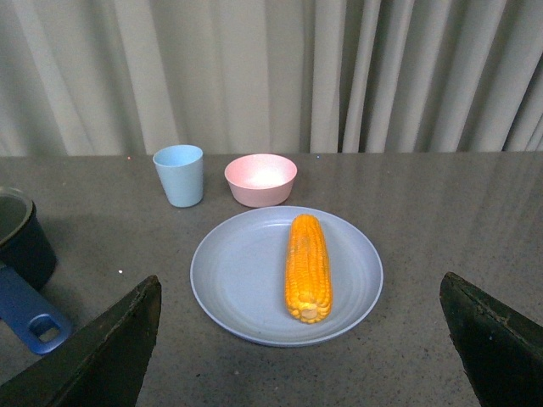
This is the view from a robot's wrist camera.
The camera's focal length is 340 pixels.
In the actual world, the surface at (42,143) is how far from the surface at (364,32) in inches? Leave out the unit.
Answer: 27.7
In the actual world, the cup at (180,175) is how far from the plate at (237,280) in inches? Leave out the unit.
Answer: 7.6
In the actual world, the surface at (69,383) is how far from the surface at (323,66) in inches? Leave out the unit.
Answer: 25.2
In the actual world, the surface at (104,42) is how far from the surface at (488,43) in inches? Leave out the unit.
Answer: 26.9
